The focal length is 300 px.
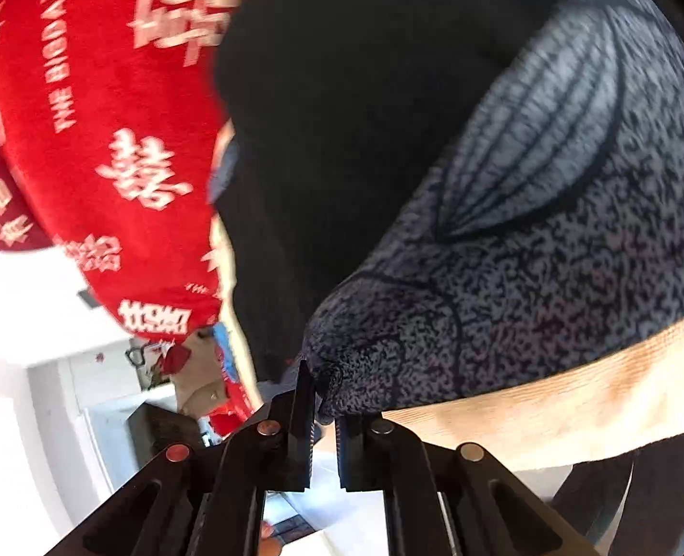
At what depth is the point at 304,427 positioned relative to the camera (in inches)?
3.22

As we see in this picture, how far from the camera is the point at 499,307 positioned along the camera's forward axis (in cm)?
6.4

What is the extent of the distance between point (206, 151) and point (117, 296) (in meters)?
0.81

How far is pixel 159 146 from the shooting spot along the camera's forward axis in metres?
0.43

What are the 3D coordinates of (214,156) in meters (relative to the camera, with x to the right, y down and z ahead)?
(-0.242, -0.239, 0.502)

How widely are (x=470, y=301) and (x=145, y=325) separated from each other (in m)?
1.48

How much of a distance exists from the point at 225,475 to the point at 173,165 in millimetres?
586

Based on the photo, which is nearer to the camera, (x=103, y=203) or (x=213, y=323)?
(x=103, y=203)

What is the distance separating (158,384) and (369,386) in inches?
135.39

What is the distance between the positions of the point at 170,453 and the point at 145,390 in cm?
353.6

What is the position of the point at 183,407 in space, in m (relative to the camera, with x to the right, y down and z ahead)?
(-0.851, 0.694, 1.317)

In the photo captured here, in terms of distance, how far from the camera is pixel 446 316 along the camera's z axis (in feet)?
0.24

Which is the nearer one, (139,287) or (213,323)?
(139,287)

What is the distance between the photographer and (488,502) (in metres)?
0.05

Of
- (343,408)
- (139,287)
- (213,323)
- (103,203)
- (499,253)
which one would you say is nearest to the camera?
(499,253)

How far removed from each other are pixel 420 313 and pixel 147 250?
0.85 meters

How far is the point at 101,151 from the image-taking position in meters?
0.39

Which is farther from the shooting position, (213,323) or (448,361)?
(213,323)

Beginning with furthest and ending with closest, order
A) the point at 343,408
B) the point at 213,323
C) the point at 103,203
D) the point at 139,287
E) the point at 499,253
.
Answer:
the point at 213,323 > the point at 139,287 > the point at 103,203 > the point at 343,408 > the point at 499,253

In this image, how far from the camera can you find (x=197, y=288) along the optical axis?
3.193 ft

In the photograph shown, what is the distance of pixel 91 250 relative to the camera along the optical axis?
0.65 m

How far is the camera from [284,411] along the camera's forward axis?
3.51 inches

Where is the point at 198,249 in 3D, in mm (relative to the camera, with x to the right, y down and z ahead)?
(-403, -85, 764)
